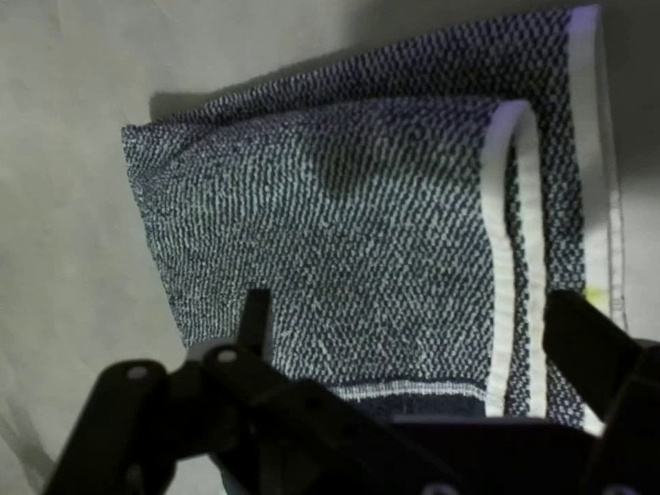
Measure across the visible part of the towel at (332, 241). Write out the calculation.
Physical size ≈ 21.1 cm
Edge pixels: (155, 259), (618, 214)
Size in pixels = √((618 − 155)² + (259 − 214)²) = 465 px
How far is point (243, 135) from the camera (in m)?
0.208
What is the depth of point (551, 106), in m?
0.172
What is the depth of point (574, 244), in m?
0.183
